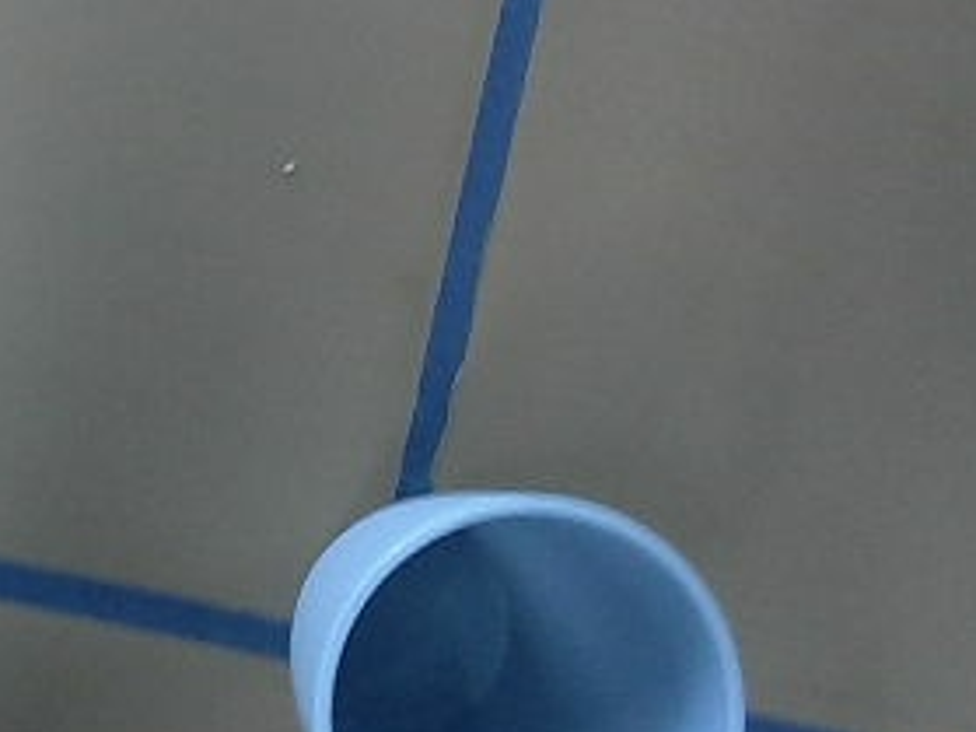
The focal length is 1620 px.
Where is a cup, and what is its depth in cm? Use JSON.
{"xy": [512, 663], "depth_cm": 39.1}
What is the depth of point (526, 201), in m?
0.398
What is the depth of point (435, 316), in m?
0.395
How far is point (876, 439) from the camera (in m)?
0.406
